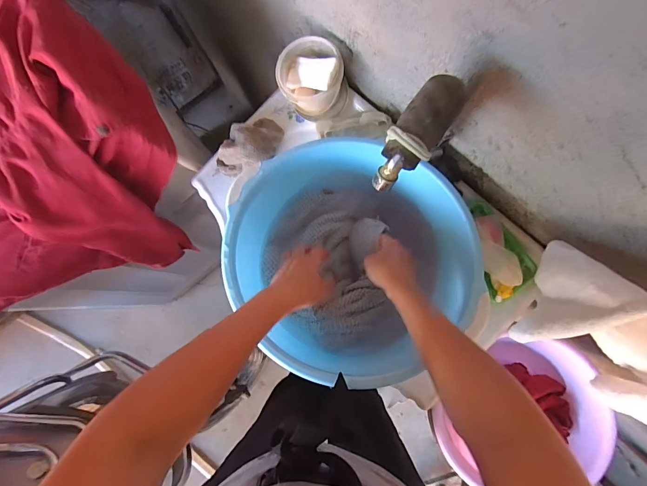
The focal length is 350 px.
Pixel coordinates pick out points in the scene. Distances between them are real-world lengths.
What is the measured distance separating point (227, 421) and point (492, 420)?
125.1 cm

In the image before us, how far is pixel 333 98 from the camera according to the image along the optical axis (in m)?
0.621

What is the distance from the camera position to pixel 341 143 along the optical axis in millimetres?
597

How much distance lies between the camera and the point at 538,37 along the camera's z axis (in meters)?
0.345

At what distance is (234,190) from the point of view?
0.543 m

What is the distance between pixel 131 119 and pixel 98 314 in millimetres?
1206

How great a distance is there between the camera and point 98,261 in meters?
0.790

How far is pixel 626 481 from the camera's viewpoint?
1.273 m

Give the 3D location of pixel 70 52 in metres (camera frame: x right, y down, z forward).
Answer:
(-0.369, -0.278, 0.516)

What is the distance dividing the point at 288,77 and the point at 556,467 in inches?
25.74

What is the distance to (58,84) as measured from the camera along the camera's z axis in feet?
1.730

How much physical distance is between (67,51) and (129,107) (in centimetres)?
10.7

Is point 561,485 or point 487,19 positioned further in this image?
point 487,19

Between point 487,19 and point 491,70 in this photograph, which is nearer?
point 487,19

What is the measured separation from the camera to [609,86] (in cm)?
32.9

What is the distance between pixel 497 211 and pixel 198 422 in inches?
21.94

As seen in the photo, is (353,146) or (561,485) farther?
(353,146)

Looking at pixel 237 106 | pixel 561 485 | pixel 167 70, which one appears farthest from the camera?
pixel 237 106

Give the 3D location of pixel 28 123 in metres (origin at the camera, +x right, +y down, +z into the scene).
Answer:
(-0.434, -0.176, 0.523)

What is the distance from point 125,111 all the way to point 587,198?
66.4 cm

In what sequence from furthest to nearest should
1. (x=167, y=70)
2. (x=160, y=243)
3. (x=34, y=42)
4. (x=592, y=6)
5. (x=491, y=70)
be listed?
(x=167, y=70)
(x=160, y=243)
(x=34, y=42)
(x=491, y=70)
(x=592, y=6)

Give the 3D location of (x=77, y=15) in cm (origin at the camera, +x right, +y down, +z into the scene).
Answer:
(-38.1, -35.1, 54.8)

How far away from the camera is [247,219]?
21.73 inches
